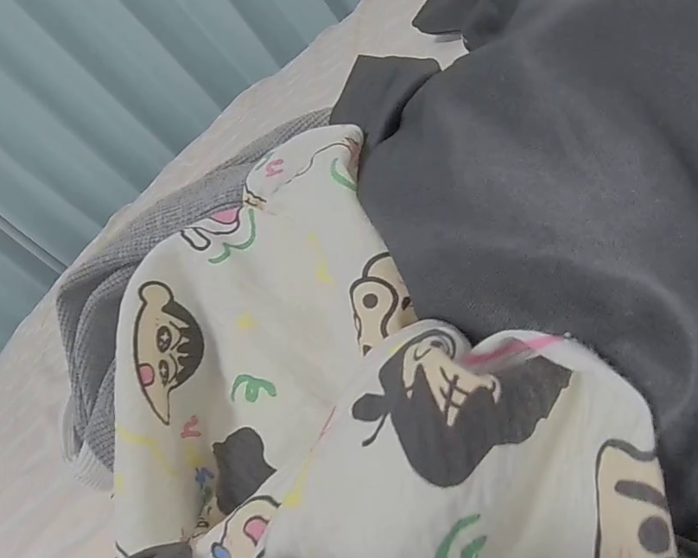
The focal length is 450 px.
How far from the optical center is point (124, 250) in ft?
0.78

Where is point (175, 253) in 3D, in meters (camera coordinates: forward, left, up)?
(0.170, 0.067, 0.010)

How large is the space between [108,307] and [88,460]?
0.276 feet

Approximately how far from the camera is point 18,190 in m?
1.23

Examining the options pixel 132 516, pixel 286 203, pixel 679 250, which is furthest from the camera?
pixel 286 203

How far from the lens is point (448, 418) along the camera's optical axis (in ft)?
0.25

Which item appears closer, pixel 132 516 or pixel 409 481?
pixel 409 481

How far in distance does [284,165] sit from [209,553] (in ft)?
0.51

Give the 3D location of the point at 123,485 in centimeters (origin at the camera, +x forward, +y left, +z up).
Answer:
(13.1, 7.6, -6.6)

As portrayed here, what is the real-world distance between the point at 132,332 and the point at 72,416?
12.6cm

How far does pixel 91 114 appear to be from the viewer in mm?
1174

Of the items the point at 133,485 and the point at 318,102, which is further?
the point at 318,102

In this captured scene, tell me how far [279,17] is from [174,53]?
30.0 centimetres

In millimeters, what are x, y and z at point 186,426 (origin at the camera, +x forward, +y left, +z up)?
(147, 57, -50)

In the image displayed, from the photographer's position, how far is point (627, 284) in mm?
73

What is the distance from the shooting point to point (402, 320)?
0.13 meters

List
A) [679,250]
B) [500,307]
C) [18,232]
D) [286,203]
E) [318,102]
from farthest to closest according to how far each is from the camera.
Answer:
[18,232], [318,102], [286,203], [500,307], [679,250]

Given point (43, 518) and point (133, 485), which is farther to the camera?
point (43, 518)

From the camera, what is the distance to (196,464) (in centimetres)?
14.4

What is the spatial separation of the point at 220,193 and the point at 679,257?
210 millimetres

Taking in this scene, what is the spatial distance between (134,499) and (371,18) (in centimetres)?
80.6

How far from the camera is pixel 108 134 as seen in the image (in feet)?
4.00

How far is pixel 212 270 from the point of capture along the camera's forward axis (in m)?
0.17
